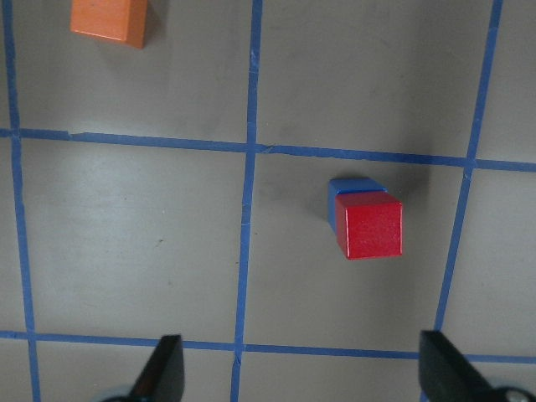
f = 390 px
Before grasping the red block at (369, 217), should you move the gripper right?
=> Yes.
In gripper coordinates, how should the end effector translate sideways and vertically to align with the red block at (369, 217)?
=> The alignment correction needed for the red block at (369, 217) in the gripper frame is 7.3 centimeters to the right and 2.4 centimeters up.
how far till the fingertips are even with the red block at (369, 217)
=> That'd be 17.9 centimeters.
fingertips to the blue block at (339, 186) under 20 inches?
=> Yes.
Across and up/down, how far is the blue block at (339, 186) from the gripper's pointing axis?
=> Move 5.8 centimeters to the right and 4.6 centimeters up.
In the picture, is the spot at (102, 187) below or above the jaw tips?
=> The spot at (102, 187) appears above the jaw tips in the picture.
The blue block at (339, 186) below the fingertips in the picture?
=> No.
